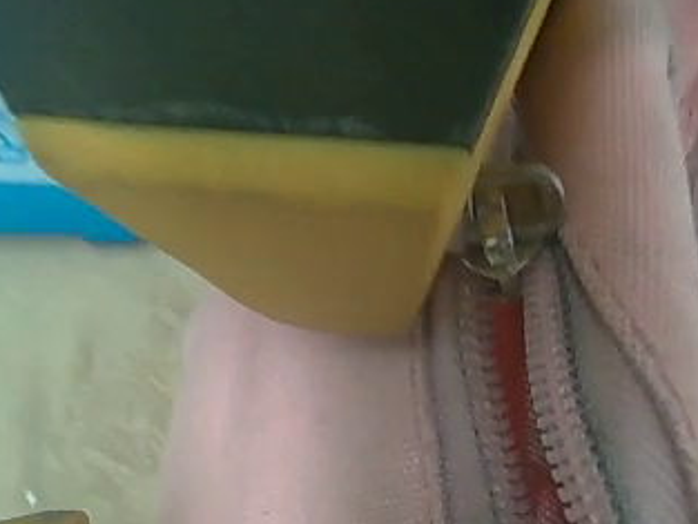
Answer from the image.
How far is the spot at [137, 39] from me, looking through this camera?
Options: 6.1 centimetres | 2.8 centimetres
6.1 centimetres
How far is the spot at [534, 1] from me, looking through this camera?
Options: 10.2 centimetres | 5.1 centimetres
5.1 centimetres
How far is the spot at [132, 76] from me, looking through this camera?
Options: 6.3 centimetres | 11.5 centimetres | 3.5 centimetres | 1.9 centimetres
6.3 centimetres
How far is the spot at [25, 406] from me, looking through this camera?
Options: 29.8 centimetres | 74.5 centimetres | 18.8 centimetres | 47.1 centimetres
18.8 centimetres
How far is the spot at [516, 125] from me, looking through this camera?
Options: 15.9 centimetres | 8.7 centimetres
8.7 centimetres
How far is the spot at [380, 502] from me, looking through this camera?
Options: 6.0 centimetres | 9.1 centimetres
9.1 centimetres
